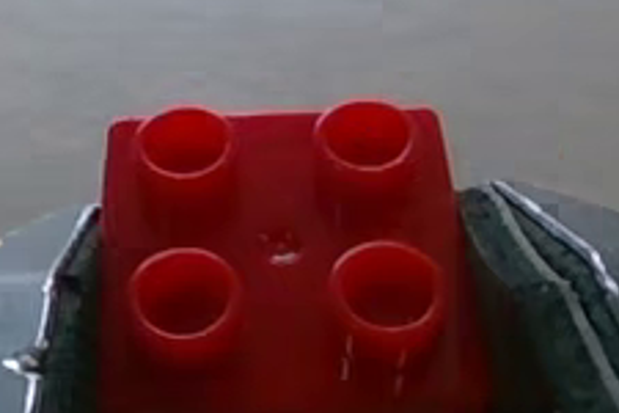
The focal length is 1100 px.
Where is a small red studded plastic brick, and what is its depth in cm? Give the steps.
Pixel: (287, 337)
Endpoints: (102, 349), (479, 343)
Size in pixels = sqrt((479 - 102)^2 + (349 - 343)^2) = 377 px
Real size: about 2.8 cm
Depth = focal length * real size / size in pixels = 1100 * 2.8 / 377 = 8.2 cm
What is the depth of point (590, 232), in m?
0.08
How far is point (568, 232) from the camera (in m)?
0.08
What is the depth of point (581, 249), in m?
0.07
